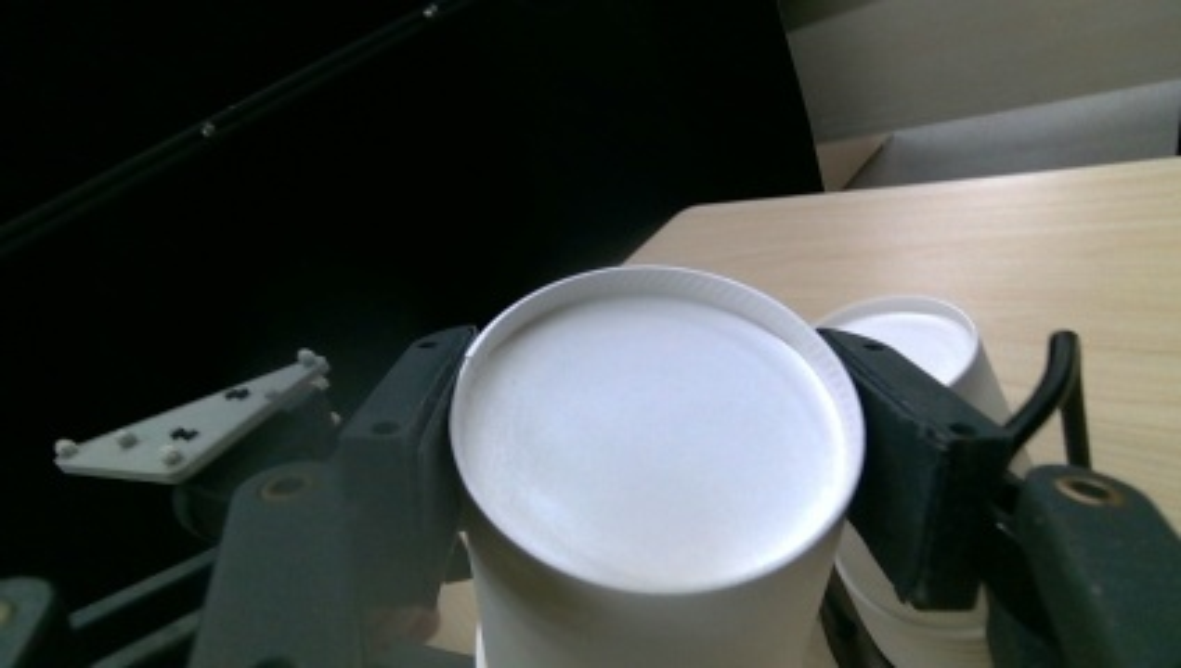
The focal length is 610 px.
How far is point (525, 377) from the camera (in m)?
0.089
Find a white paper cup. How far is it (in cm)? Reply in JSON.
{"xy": [658, 438], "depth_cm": 8.2}
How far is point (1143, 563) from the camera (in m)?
0.053
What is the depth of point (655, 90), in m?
1.288
